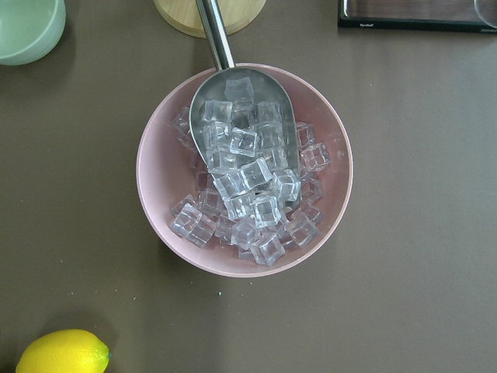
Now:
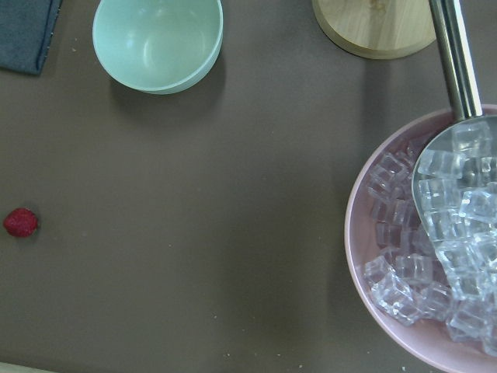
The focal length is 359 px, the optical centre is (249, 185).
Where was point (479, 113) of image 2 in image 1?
[231, 66]
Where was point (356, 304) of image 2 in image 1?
hidden
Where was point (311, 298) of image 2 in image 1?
[145, 239]
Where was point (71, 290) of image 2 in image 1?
out of view
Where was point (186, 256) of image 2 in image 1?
[36, 209]
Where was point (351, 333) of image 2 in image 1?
[178, 267]
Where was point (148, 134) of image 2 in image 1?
[4, 102]
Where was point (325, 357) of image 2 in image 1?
[156, 289]
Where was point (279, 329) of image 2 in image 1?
[117, 268]
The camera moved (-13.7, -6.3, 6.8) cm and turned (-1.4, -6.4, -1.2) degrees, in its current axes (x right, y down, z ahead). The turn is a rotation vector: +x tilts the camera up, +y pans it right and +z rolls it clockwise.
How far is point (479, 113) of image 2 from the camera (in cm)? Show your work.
Same point in image 1: (231, 66)
Lens distortion: small
Without the rotation = (231, 66) rotated by (1.4, 6.4, 1.2) degrees = (274, 56)
Parallax in x = 274 - 479 = -205 px
Pixels from centre = 274 - 249 = 25 px
Depth = (focal length × move right - pixels from centre × move ahead) / parallax = (359 × (-13.7) - 25 × 6.8) / (-205) = (-4918.3 - 170) / (-205) = -5088.3 / (-205) = 24.8 cm
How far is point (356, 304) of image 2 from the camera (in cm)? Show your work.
Same point in image 1: hidden, so can't triangulate
Depth by eye ≈ 35.6 cm
